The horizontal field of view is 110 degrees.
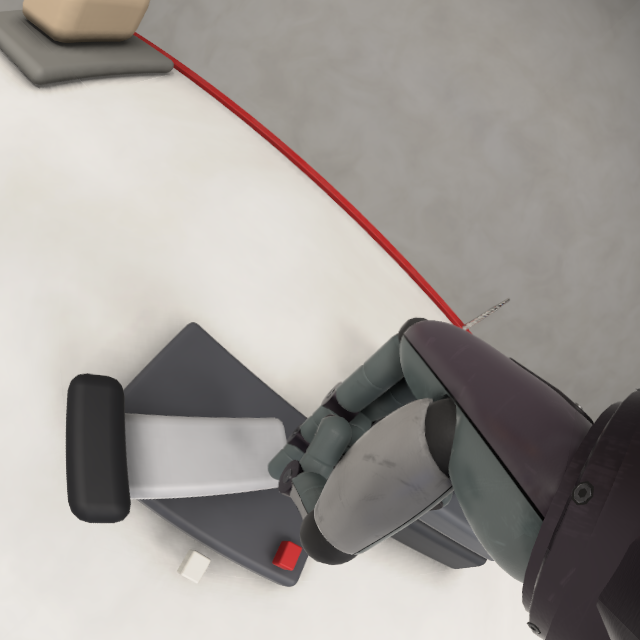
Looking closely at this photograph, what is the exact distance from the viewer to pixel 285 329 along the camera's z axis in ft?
1.319

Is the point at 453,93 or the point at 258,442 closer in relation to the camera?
the point at 258,442

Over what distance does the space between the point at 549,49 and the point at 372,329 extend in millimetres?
2576

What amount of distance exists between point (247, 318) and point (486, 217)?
248.6 cm

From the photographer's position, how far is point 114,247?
0.300 metres

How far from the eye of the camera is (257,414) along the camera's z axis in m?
0.288

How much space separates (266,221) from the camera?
49.4cm

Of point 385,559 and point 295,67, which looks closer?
point 385,559

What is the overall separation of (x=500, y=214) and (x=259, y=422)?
8.615 ft

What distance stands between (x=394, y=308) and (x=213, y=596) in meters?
0.530

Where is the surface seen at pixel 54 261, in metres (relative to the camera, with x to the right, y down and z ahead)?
(-0.255, -0.056, 0.245)

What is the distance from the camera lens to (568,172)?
1828 millimetres

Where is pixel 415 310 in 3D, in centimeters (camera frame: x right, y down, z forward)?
(19.5, -1.9, 66.2)

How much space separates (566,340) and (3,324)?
352.4 centimetres

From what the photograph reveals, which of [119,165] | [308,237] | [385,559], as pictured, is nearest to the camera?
[385,559]

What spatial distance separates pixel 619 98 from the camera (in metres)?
1.319

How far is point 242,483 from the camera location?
183mm

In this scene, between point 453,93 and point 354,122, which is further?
point 354,122

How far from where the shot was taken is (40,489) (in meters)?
0.156

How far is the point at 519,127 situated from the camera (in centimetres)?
180.7

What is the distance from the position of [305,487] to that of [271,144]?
2.337 ft

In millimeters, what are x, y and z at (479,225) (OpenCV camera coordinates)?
(1253, -743, 2340)

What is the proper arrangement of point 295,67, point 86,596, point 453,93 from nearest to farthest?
point 86,596
point 453,93
point 295,67
